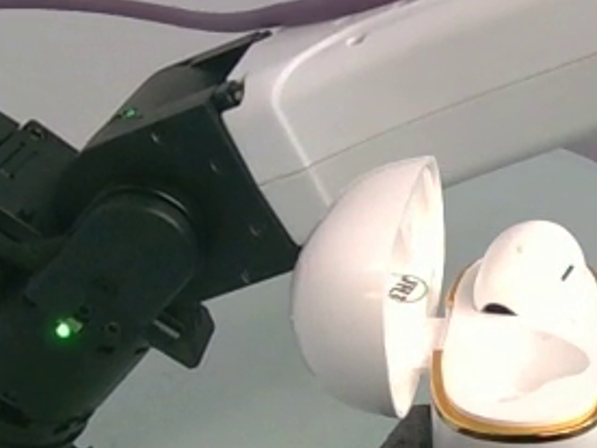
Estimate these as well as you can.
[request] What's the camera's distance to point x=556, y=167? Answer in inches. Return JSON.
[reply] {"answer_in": 33.6}
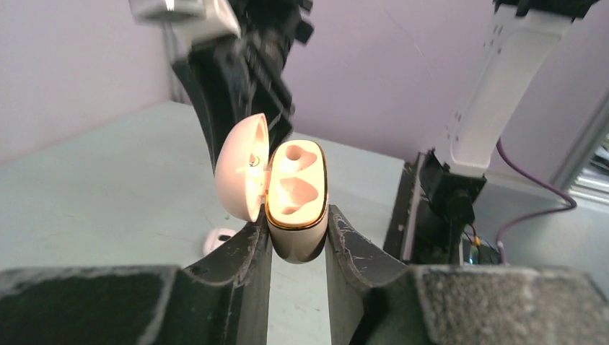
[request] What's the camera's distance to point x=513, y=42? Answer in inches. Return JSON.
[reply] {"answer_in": 12.3}
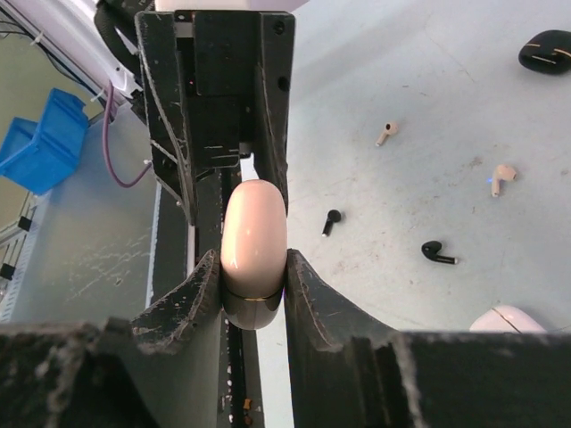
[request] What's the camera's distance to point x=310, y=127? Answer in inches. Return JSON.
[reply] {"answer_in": 21.2}
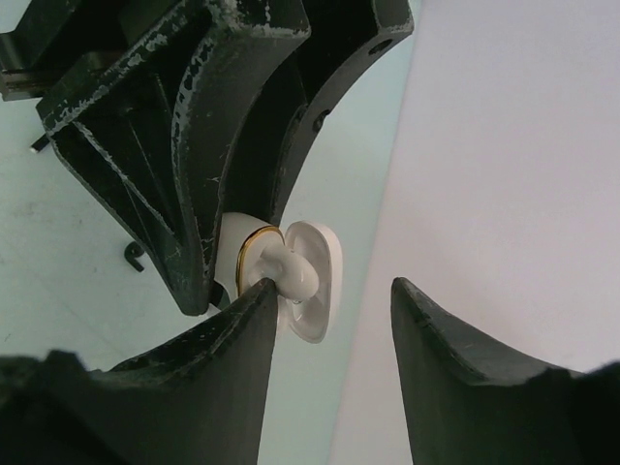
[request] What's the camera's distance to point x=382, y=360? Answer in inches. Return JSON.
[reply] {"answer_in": 30.5}
